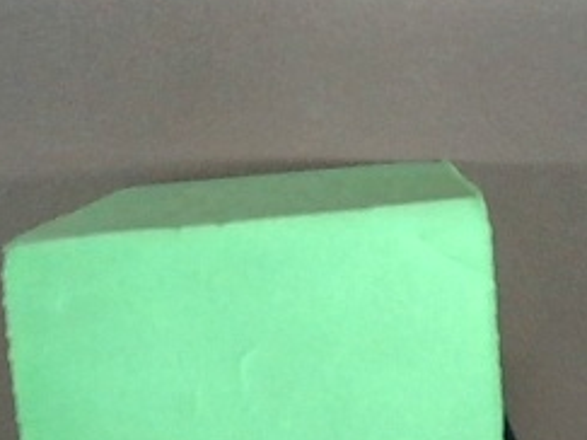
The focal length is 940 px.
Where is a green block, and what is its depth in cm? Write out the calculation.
Pixel: (257, 361)
Edge pixels: (21, 438), (501, 406)
Apparent size = √((501 - 21)² + (438 - 406)²) = 481 px
Physical size ≈ 5.6 cm
Depth = focal length × physical size / apparent size = 940 × 5.6 / 481 = 10.9 cm
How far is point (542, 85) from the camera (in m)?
0.168
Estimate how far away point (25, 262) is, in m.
0.106
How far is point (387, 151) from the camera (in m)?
0.171
